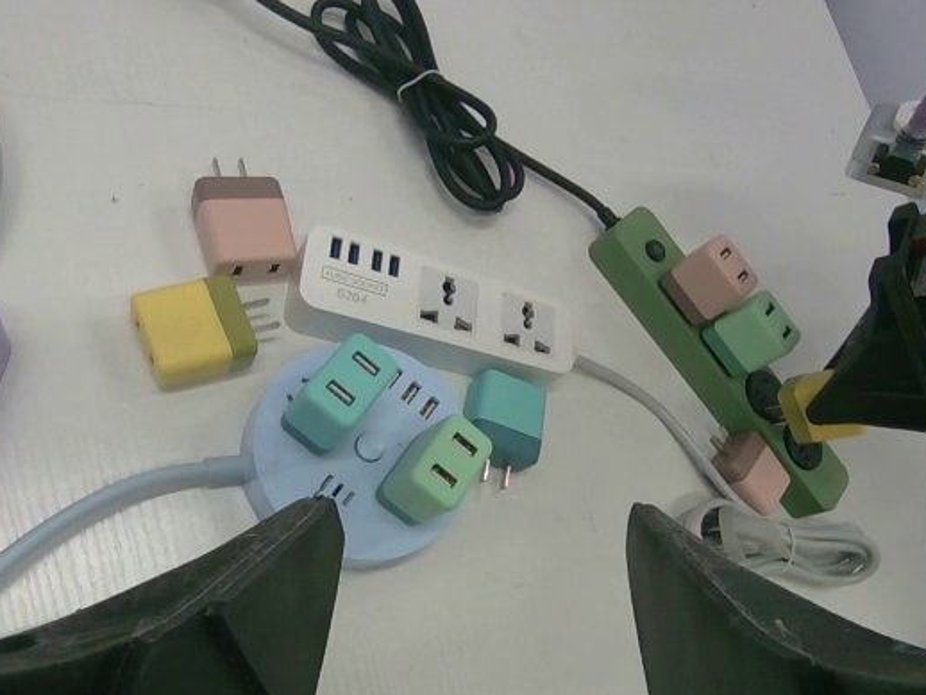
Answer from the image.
<question>If I put my fingers on the right side of the socket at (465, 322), from the camera's view, are they between the socket and the green power strip?</question>
<answer>yes</answer>
<question>Considering only the green power strip and the yellow plug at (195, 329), is the yellow plug in the background or the foreground?</question>
<answer>the foreground</answer>
<question>Would moving the socket rightward in the camera view bring it horizontally closer to the yellow plug?</question>
<answer>no</answer>
<question>If only the right half of the picture were kept, would the yellow plug be cropped out?</question>
<answer>yes</answer>
<question>Which of the green power strip or the yellow plug would a ball rolled straight from the camera at constant speed take longer to hit, if aimed at each in turn?</question>
<answer>the green power strip</answer>
<question>In a per-half count of items, which half's total, left or right, does the green power strip not add to?</question>
<answer>left</answer>
